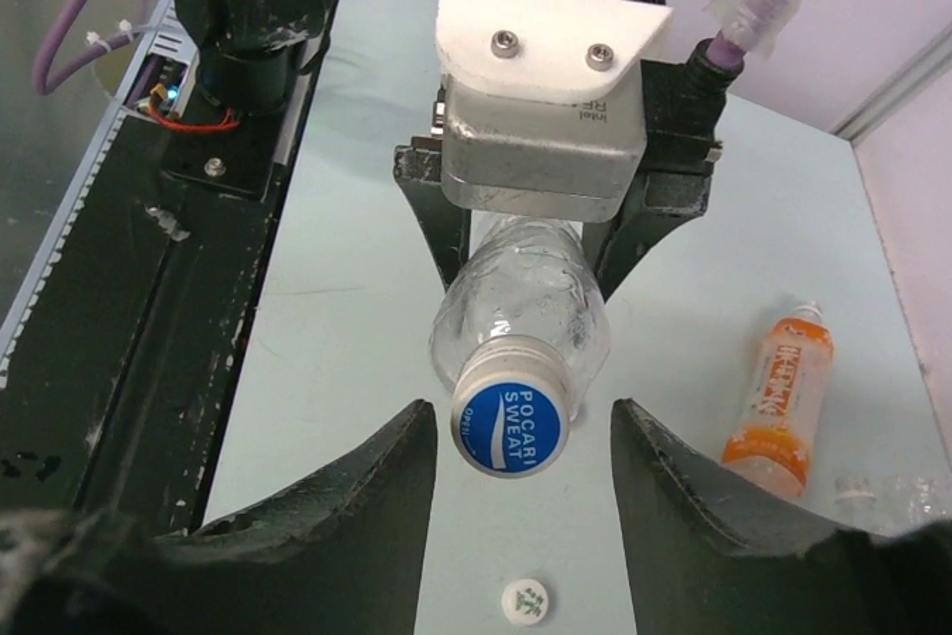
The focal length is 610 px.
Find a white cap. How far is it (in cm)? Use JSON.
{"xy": [512, 395], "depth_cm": 14.7}
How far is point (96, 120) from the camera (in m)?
0.440
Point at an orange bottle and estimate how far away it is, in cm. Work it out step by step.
Position in the image: (770, 445)
Edge pixels: (754, 384), (820, 407)
Size in pixels = sqrt((820 - 754)**2 + (407 - 384)**2) = 70 px
Physical size ~ 5.7 cm
Distance = focal length * physical size / size in pixels = 610 * 5.7 / 70 = 49.7 cm
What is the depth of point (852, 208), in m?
0.793
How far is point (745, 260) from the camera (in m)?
0.660
